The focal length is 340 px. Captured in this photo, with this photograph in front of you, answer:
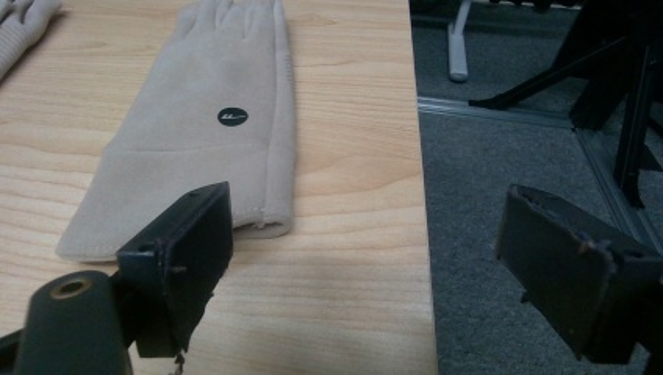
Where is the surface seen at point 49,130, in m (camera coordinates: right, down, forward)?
(-0.154, -0.031, 0.184)

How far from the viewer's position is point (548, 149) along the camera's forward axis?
1.112 metres

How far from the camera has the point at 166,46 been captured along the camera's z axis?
0.724 ft

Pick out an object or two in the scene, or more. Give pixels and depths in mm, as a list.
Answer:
- grey floor [501, 180]: 1014 mm

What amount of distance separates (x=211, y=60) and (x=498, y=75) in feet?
4.843

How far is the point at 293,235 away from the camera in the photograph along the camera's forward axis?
140mm

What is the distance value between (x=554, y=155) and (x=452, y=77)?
487mm

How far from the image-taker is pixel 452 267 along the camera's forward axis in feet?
2.704

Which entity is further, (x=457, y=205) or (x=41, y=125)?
(x=457, y=205)

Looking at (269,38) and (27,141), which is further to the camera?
(269,38)

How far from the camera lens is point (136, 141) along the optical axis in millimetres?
167

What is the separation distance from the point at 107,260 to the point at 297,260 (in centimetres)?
7.1

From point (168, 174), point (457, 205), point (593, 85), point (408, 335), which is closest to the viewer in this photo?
point (408, 335)

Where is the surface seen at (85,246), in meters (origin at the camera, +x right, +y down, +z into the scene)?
(-0.098, 0.024, 0.135)

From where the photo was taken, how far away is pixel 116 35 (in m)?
0.260

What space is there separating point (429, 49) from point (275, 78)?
1526 mm

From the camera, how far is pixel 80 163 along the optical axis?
168mm

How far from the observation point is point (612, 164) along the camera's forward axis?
1069 mm
